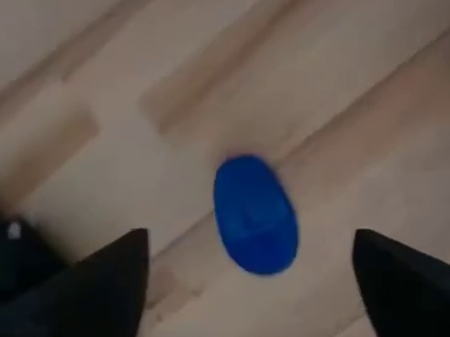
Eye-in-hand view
Query: How far from the tips of my gripper is the blue bottle @ 255,215?
A: 19.3 cm
B: 9.6 cm
C: 77.9 cm
D: 38.7 cm
Result: B
